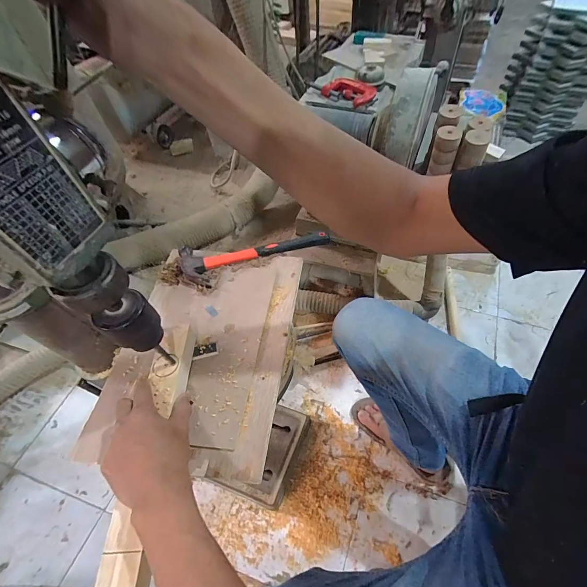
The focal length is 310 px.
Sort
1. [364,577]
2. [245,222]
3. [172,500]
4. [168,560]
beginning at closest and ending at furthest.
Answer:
[168,560] < [172,500] < [364,577] < [245,222]

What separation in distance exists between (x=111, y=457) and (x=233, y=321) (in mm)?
233

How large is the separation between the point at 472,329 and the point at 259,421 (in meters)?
0.841

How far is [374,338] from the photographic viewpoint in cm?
49.3

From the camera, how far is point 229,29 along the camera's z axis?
138.7 cm

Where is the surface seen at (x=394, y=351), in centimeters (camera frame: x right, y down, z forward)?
(16.2, 9.4, 48.1)

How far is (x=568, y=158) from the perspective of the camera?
21.4 centimetres

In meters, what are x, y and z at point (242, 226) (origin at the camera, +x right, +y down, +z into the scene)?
(-0.192, -0.251, 1.286)

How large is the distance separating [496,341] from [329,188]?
0.921 meters

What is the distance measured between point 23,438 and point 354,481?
906 millimetres

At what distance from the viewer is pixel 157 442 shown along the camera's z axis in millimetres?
323

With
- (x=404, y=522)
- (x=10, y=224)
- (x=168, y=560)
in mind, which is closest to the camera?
(x=10, y=224)

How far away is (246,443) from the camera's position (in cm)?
39.5

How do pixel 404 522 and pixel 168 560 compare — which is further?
pixel 404 522

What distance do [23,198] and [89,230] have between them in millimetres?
44

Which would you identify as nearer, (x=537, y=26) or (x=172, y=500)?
(x=172, y=500)

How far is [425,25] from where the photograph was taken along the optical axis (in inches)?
59.00

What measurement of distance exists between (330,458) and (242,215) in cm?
91.5

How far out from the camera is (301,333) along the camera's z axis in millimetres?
1030

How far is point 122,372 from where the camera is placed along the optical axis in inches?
18.78

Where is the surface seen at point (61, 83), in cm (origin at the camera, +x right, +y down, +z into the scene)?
(-17.1, -15.4, 26.8)

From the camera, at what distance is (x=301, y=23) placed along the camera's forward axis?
1556 millimetres

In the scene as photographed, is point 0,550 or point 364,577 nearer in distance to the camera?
point 364,577
